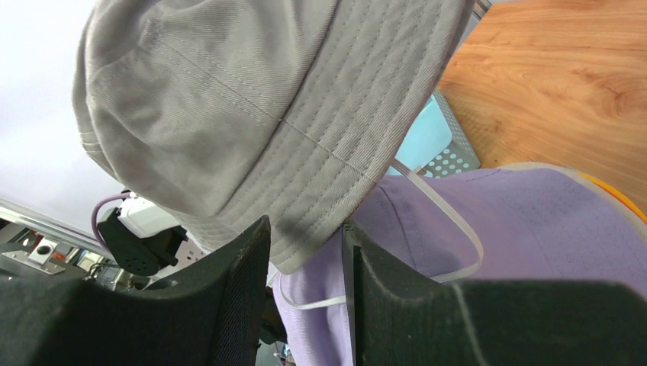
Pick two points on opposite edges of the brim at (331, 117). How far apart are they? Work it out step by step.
Real size ≈ 4.8 cm
Edges: (298, 92), (390, 163)
Size in pixels = √((390 − 298)² + (163 − 92)²) = 116 px
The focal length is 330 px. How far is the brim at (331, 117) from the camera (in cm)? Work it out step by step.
Depth = focal length × real size / size in pixels = 330 × 4.8 / 116 = 13.7 cm
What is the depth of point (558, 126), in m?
0.43
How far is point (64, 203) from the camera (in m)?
0.82
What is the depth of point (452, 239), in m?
0.16
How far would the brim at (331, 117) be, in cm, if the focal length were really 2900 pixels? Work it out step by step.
Depth = focal length × real size / size in pixels = 2900 × 4.8 / 116 = 120.0 cm
